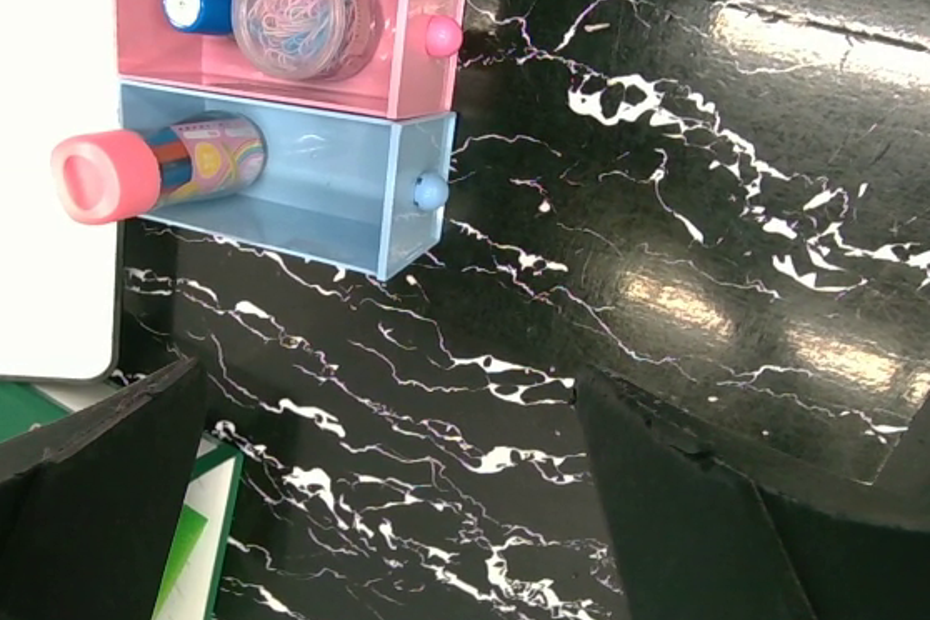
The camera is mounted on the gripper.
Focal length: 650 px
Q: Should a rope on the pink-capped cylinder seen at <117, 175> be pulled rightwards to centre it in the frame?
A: yes
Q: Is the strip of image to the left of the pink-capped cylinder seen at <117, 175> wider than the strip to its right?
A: no
